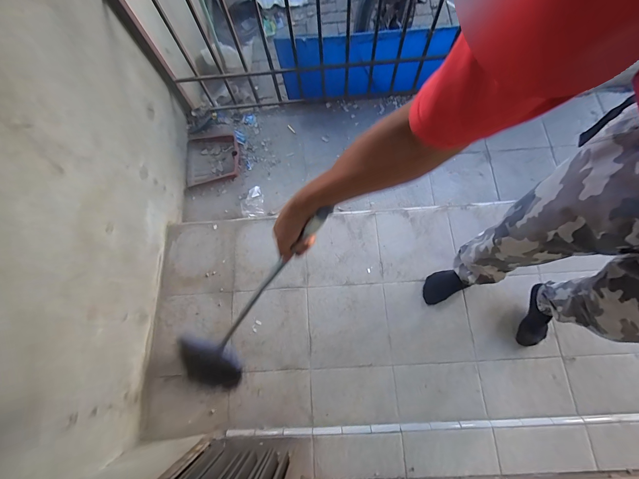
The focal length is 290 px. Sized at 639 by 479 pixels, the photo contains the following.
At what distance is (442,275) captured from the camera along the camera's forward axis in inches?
45.20

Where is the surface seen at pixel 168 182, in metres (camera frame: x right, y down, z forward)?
(-0.677, -0.255, 1.317)

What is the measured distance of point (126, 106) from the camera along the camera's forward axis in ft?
3.504

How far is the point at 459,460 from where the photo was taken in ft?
3.166

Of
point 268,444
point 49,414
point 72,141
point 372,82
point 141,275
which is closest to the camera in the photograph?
point 49,414

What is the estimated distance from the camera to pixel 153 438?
1038 millimetres

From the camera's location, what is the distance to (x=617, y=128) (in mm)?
413

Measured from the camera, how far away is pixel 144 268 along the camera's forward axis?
1111mm

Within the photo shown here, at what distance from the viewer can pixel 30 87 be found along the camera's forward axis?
708mm

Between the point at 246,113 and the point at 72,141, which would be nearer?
the point at 72,141

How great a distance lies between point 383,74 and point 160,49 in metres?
0.970

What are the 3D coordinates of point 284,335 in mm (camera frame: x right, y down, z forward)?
(-133, 366, 1123)

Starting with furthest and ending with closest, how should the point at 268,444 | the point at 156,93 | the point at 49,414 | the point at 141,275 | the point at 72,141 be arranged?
1. the point at 156,93
2. the point at 141,275
3. the point at 268,444
4. the point at 72,141
5. the point at 49,414

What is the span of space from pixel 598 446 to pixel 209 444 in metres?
1.268

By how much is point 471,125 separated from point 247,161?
1351mm

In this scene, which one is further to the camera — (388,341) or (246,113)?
(246,113)

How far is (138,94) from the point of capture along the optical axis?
1.139 m

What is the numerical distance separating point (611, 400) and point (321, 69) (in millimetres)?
1671

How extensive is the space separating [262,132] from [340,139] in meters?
0.411

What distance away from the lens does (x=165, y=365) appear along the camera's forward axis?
1103 mm

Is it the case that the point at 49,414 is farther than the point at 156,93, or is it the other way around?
the point at 156,93

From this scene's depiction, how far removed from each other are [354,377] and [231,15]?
234.5 centimetres

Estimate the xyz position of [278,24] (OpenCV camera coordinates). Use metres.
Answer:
(-0.281, -1.491, 2.036)
